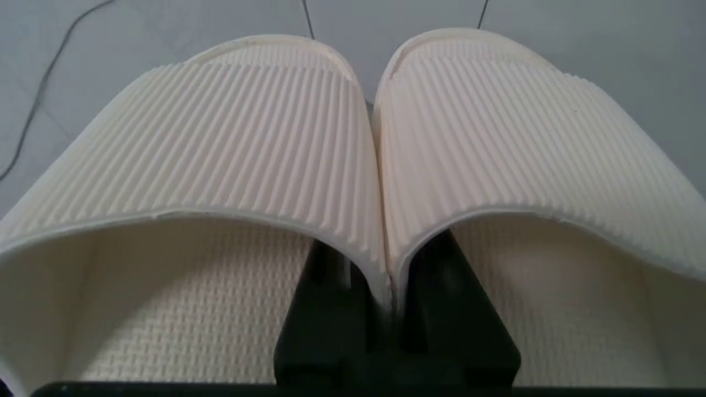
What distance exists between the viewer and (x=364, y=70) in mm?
524

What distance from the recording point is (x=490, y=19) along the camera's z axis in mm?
324

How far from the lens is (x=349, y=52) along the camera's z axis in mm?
520

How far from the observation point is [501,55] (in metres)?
0.151

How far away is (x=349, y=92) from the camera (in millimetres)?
127

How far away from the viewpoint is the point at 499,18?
0.322 metres

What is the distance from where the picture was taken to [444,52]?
0.152 metres
